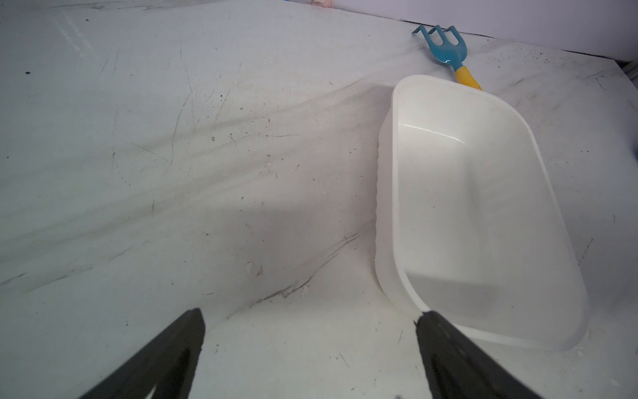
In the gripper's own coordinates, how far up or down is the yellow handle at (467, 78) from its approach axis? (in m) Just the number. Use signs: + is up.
0.085
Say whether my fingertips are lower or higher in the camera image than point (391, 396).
higher
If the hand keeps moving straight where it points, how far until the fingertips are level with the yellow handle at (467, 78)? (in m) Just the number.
0.324
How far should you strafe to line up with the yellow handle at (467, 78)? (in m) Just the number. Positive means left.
-0.239
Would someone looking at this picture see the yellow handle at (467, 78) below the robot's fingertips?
no
